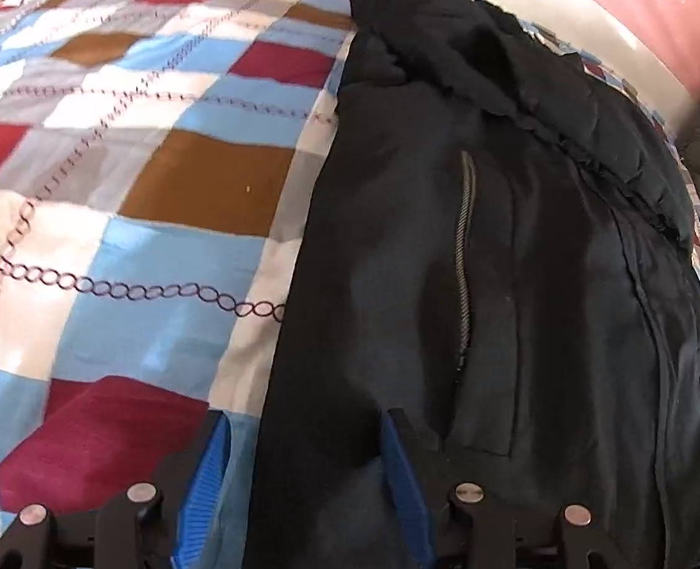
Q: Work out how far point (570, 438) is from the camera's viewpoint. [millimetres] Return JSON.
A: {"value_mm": 143}
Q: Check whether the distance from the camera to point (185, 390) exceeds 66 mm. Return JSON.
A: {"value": true}
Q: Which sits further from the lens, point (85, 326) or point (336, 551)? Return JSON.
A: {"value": "point (85, 326)"}
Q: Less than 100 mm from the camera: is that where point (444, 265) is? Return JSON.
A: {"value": false}
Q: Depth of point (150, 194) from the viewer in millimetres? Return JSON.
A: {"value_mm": 165}
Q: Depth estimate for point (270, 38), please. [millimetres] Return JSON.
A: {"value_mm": 288}
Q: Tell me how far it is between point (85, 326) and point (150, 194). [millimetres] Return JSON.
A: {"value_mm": 74}
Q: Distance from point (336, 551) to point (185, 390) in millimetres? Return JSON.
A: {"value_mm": 78}
